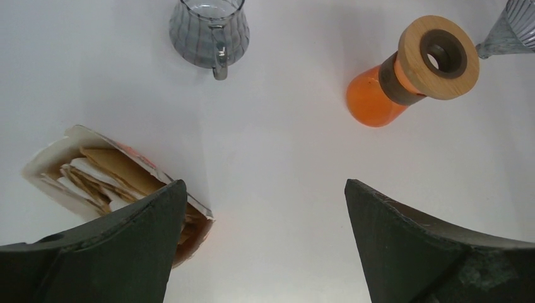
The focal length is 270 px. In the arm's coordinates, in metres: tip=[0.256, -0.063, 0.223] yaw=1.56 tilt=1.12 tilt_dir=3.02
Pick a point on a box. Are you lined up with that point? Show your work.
Box: pixel (62, 151)
Where the gripper would land if lowered straight down: (230, 203)
Gap right in the image ≈ -0.146 m
Gap up in the image ≈ 0.034 m
Image right, in the arm's axes = (cos(yaw), sin(yaw)) = (cos(1.56), sin(1.56)) = (0.011, 1.000)
Image up, in the arm's axes = (-sin(yaw), cos(yaw)) = (-1.000, 0.011)
Move = gap right × image right + gap up × image up = -0.146 × (0.011, 1.000) + 0.034 × (-1.000, 0.011) = (-0.036, -0.146) m
Goal = tip + move = (0.256, -0.063) + (-0.036, -0.146) = (0.220, -0.209) m
Length of the move = √((-0.036)² + (-0.146)²) = 0.150 m
Lined up (within 0.02 m)? 0.150 ≥ 0.02, so no
